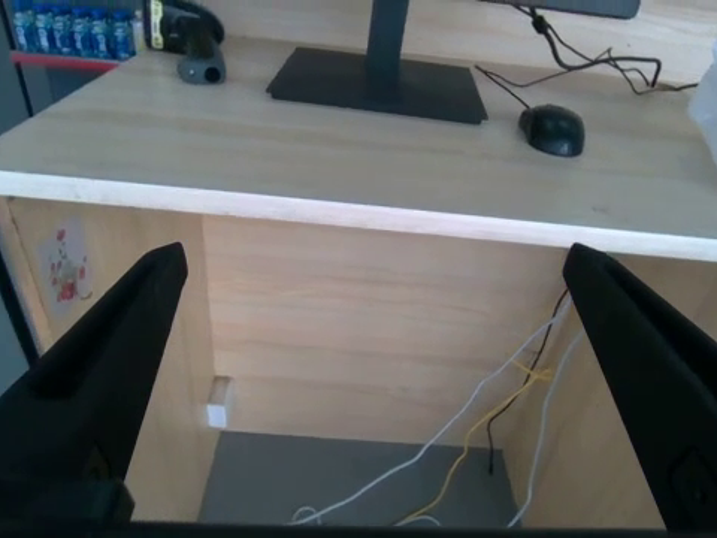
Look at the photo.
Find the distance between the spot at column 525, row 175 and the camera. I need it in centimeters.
42.0

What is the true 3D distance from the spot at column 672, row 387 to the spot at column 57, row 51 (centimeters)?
166.9

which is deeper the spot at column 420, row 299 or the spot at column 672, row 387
spot at column 420, row 299

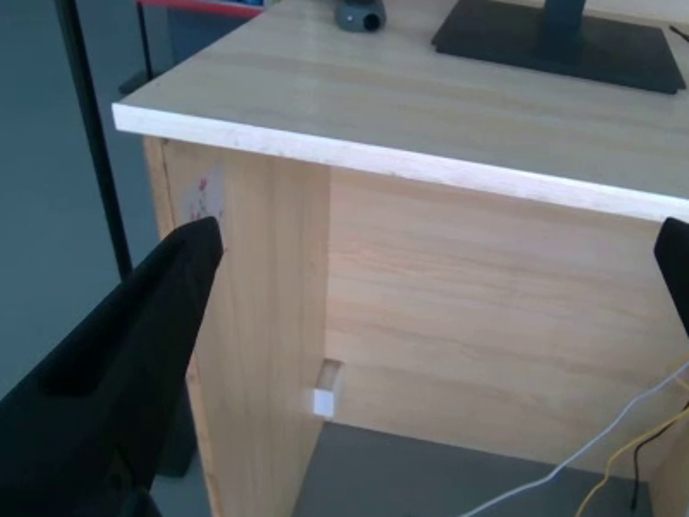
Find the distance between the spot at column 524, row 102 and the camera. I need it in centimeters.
42.4

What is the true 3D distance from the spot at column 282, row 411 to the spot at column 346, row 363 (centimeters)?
28.5

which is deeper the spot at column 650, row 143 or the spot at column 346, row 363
spot at column 346, row 363

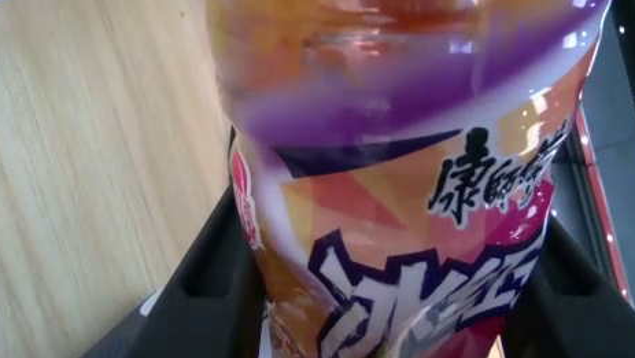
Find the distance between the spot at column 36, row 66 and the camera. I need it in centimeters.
19.9

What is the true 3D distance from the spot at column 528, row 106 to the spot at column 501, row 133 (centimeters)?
0.5

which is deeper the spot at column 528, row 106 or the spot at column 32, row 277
spot at column 32, row 277

